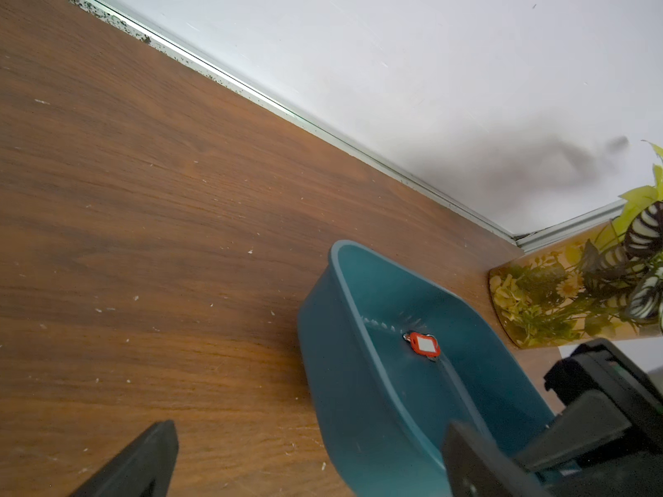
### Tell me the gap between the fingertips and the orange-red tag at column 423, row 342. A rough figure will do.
I estimate 27 centimetres.

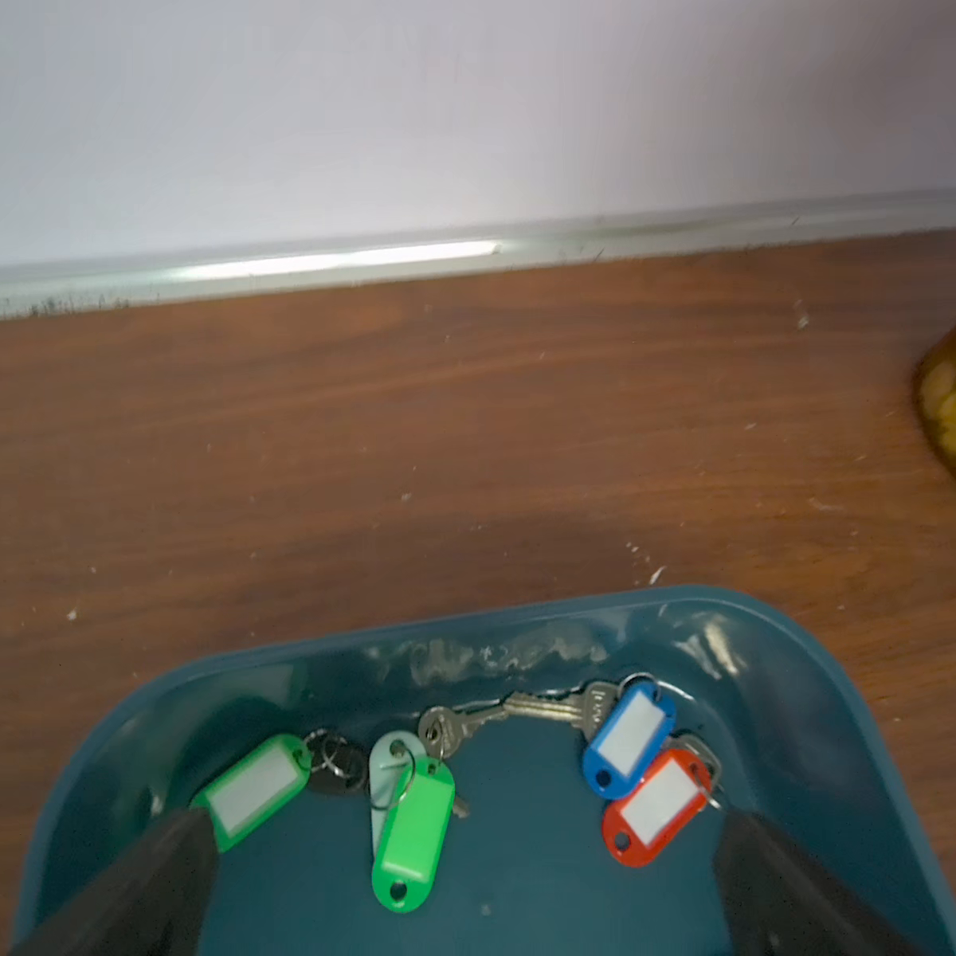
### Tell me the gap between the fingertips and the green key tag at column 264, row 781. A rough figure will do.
I estimate 13 centimetres.

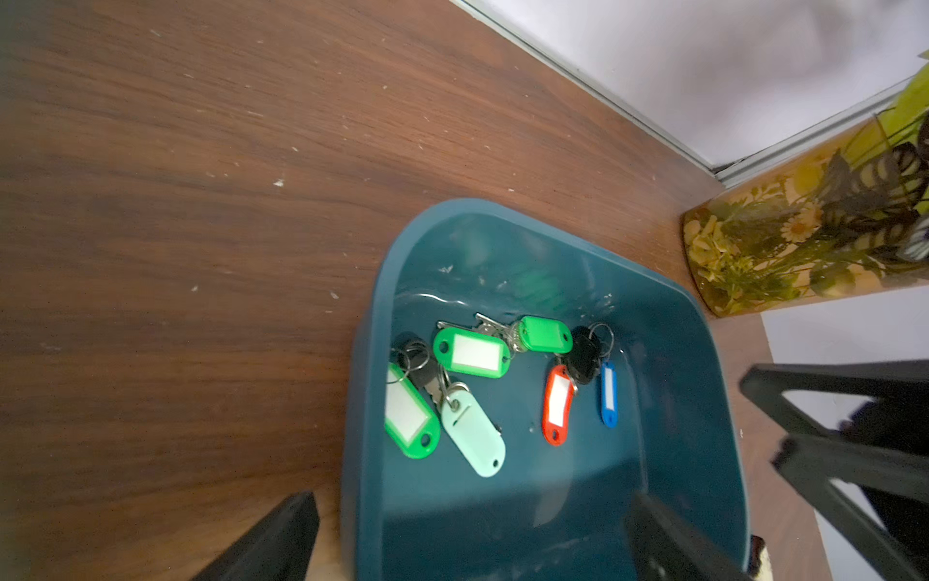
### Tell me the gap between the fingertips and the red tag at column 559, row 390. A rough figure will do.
I estimate 14 centimetres.

